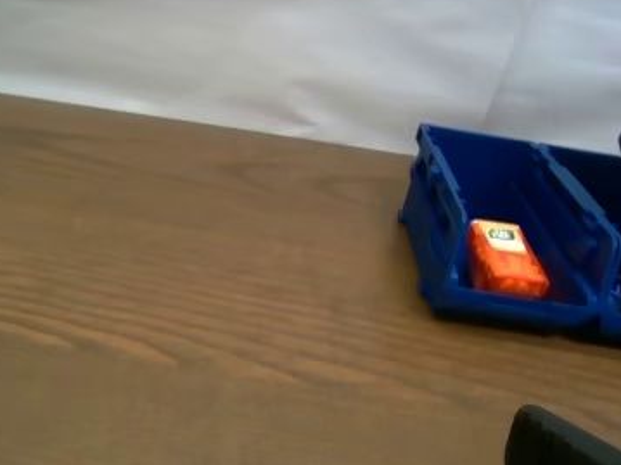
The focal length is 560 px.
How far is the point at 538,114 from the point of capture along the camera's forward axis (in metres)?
0.598

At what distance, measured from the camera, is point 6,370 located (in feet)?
0.932

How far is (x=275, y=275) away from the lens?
40.5 centimetres

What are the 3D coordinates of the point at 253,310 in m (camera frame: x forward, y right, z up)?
(0.369, -0.038, -0.051)

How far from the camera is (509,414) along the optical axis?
1.120ft

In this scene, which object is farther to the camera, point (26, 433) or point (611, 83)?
point (611, 83)

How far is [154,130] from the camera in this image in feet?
1.854

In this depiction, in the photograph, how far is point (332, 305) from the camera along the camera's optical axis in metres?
0.390

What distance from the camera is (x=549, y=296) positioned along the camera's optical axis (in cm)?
42.1

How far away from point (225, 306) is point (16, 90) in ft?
1.274

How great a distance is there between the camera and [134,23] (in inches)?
20.99

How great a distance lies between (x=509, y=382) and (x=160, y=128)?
0.402 meters

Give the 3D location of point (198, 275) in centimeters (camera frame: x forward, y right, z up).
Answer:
(38.6, -7.9, -3.0)

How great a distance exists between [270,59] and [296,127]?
0.076 m

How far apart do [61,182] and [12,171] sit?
0.045 metres

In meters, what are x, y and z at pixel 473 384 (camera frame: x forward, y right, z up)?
(0.355, 0.096, -0.092)

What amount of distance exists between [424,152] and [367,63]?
0.526 ft

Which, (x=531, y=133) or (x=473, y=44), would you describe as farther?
(x=531, y=133)

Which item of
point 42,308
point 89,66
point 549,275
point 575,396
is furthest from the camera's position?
point 89,66

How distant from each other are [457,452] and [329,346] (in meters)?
0.091

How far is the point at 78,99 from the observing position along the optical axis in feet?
1.879

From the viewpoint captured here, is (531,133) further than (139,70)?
Yes

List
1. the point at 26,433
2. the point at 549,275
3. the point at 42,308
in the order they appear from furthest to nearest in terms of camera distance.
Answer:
the point at 549,275 > the point at 42,308 > the point at 26,433
